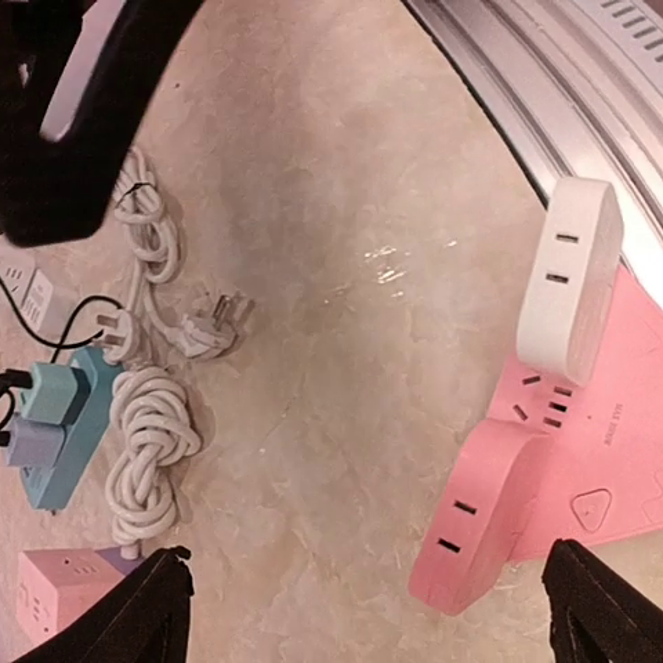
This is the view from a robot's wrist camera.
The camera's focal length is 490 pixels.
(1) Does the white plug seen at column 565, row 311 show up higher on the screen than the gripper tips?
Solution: Yes.
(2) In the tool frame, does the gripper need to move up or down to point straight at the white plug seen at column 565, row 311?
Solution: Up.
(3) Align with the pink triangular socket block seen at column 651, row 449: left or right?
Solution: Right.
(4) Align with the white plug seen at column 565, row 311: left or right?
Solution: Right.
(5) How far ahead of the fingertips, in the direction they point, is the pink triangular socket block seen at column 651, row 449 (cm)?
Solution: About 5.4 cm.
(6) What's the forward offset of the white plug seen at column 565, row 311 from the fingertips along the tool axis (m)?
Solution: About 0.055 m.
